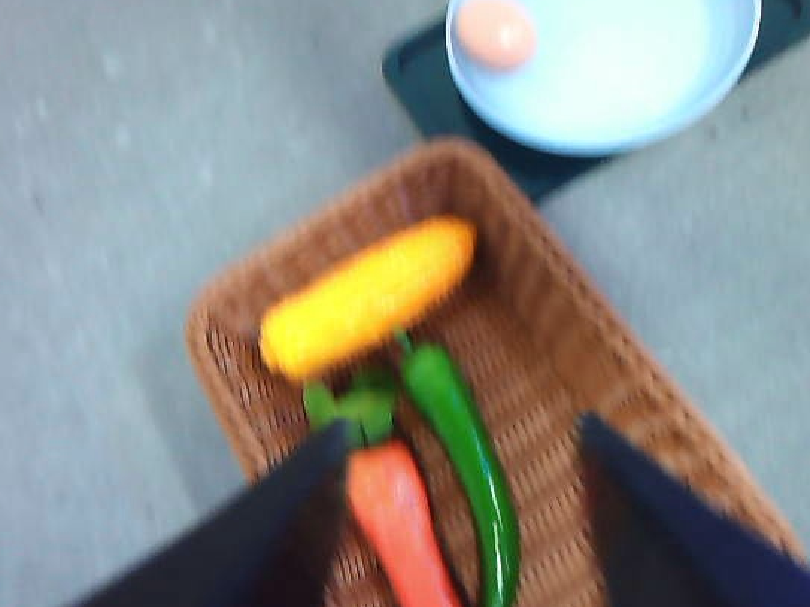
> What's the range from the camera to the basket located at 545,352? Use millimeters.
388 mm, roughly.
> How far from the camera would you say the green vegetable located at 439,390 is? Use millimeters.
I'd say 358 mm.
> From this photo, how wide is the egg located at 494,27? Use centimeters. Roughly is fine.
That'd be about 6 cm.
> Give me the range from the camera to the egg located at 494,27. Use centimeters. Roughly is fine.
About 45 cm from the camera.
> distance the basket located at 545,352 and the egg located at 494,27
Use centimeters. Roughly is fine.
Roughly 22 cm.
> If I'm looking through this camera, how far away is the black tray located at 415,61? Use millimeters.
The black tray located at 415,61 sits about 499 mm away.
